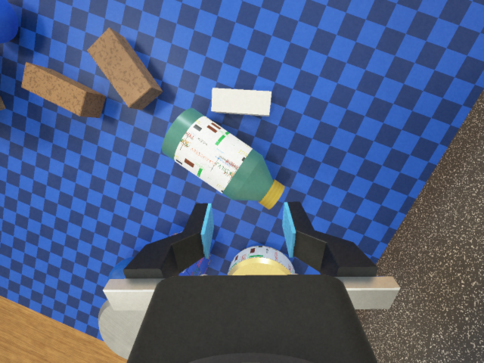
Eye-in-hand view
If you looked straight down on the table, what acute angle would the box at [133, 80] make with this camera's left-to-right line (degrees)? roughly 55°
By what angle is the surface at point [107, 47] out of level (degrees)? roughly 0°
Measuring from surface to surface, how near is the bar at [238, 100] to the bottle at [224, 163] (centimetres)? roughly 0.8 centimeters
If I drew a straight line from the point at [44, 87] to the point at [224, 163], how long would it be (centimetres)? roughly 21.7 centimeters
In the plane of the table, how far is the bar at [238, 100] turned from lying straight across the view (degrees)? roughly 4°
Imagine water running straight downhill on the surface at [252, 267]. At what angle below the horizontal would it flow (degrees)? roughly 1°
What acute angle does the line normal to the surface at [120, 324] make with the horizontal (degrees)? roughly 90°
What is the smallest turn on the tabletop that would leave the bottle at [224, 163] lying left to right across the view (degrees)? roughly 34°
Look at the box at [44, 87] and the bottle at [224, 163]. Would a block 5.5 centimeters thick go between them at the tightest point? yep
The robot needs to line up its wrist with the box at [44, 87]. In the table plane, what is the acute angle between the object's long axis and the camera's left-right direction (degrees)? roughly 25°
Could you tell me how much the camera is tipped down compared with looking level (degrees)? roughly 75°
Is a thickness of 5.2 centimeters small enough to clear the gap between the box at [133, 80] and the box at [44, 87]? nope
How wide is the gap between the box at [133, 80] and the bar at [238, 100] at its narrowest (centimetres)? roughly 6.3 centimeters
